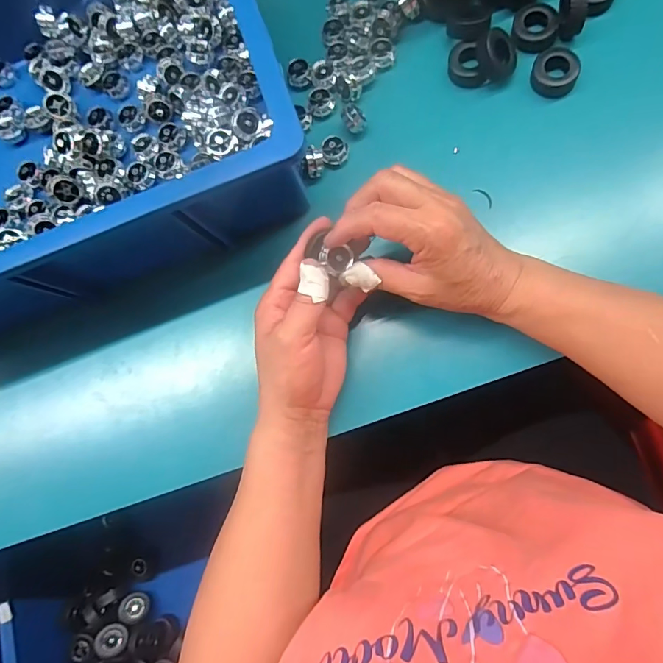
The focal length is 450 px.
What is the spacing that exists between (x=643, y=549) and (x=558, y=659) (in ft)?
0.265

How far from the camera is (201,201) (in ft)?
1.054

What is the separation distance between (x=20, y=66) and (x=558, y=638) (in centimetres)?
66.6

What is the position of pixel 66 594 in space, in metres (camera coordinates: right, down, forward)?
(-0.344, 0.344, 0.626)

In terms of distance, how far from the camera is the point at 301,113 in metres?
0.417

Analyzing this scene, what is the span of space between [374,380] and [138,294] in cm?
23.6

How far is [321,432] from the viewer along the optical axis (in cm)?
34.1

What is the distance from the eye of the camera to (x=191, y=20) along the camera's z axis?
17.51 inches

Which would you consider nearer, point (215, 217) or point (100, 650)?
point (215, 217)

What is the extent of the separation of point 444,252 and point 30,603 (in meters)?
0.670

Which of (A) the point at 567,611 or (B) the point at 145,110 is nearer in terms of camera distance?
(A) the point at 567,611

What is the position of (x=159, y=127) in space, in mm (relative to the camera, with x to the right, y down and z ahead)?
(-156, -188, 434)

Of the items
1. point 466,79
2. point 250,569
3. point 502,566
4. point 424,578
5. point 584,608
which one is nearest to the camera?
point 584,608

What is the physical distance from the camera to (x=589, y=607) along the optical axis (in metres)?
0.194

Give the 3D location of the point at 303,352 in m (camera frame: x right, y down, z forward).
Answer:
(-0.018, 0.014, 0.306)

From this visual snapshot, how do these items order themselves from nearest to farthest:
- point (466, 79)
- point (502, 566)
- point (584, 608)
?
point (584, 608)
point (502, 566)
point (466, 79)

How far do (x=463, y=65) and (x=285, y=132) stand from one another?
0.209 metres

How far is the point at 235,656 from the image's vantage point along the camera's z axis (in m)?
0.291

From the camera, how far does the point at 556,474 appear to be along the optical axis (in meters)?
0.371

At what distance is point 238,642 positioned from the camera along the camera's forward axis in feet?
0.965

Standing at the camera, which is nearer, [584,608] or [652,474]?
[584,608]

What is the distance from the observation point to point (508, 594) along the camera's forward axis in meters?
0.220

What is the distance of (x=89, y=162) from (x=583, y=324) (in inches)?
17.30
